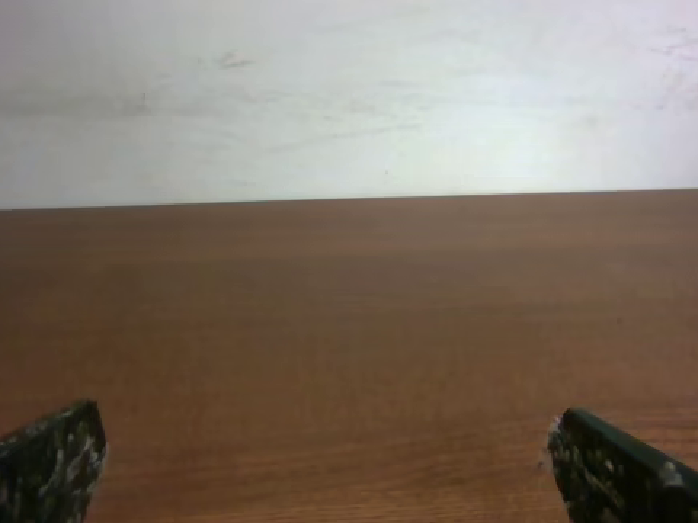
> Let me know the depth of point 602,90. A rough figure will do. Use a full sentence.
From the lens, point 602,90 is about 606 millimetres away.
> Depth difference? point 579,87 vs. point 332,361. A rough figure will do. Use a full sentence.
Relative to point 332,361, point 579,87 is further back by 237 millimetres.
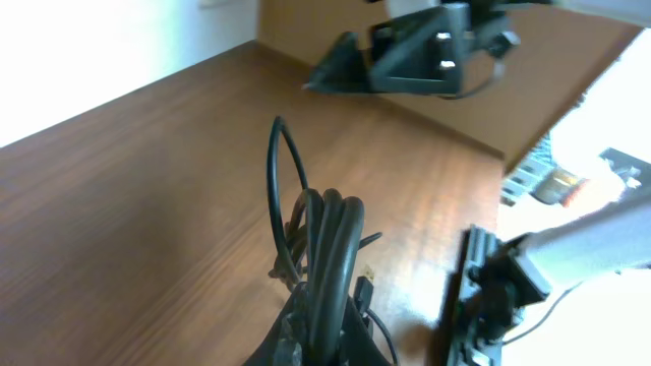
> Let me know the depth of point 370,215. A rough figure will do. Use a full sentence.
From the lens, point 370,215 is about 613 millimetres away.
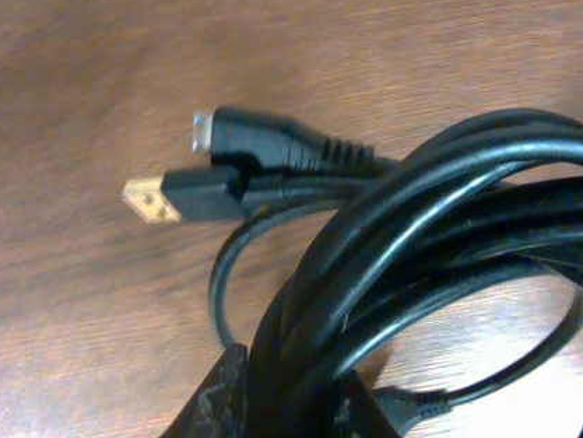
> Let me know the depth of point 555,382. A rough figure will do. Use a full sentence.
From the lens, point 555,382 is about 215 millimetres away.
